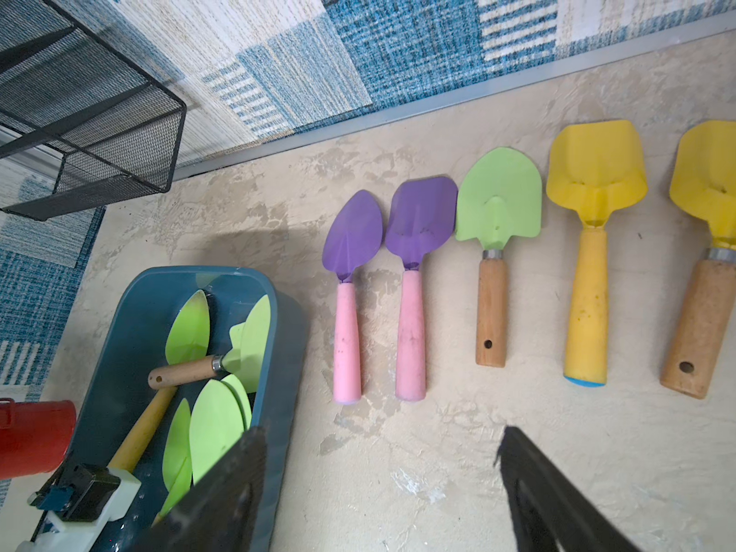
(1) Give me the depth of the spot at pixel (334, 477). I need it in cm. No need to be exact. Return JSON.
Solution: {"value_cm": 28}
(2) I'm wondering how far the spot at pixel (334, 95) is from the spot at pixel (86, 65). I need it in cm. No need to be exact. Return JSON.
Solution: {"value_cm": 32}
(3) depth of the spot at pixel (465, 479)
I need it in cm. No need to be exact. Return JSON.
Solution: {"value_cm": 23}
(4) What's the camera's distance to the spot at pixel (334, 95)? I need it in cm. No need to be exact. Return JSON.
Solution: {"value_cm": 40}
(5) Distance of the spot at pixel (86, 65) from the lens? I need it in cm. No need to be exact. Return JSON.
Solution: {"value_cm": 41}
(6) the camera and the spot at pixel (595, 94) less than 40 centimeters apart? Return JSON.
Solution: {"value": true}
